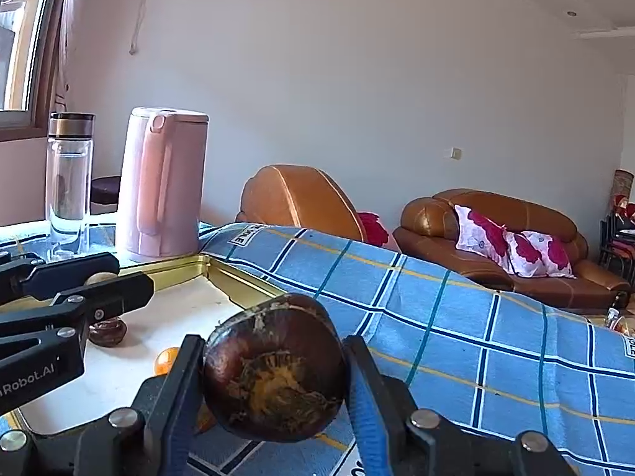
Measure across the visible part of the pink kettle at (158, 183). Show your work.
True size: about 12.4 cm
Edge pixels: (121, 180), (202, 187)
Size in the image = sqrt((202 - 121)^2 + (187 - 180)^2) = 81 px
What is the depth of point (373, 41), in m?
2.416
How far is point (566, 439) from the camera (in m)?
0.246
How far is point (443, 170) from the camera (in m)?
2.756
